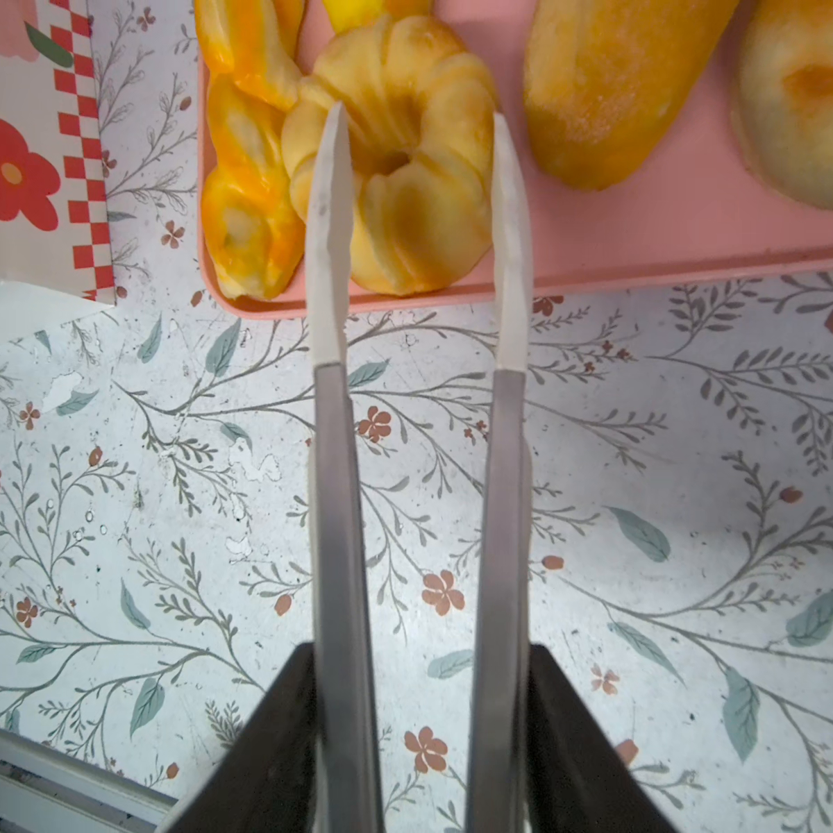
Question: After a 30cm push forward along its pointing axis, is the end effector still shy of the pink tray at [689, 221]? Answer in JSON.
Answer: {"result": false}

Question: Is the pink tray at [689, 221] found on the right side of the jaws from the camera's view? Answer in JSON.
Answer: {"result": true}

